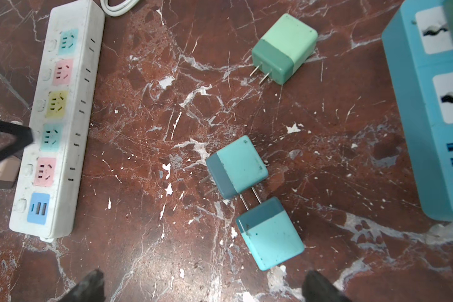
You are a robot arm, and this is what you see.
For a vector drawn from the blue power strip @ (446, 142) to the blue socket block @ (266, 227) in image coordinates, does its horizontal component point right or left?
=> left
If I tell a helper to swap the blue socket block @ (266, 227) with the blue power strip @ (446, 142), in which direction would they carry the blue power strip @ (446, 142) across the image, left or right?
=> left
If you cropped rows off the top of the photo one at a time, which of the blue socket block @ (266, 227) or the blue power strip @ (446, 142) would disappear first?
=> the blue power strip
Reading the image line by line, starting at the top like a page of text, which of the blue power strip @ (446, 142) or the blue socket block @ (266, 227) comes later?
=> the blue socket block
